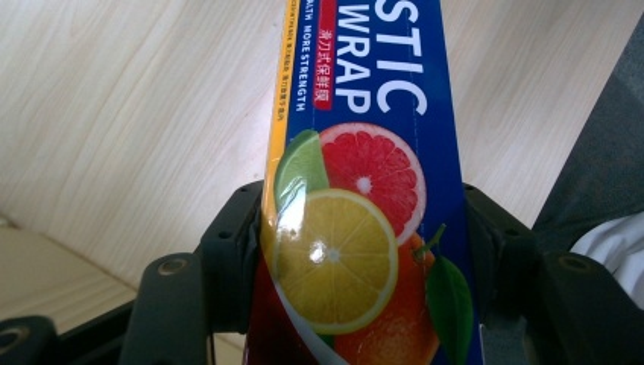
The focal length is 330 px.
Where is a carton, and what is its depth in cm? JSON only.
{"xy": [363, 295], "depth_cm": 7.8}
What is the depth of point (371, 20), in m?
0.12
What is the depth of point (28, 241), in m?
0.24
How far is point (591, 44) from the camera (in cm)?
29.1
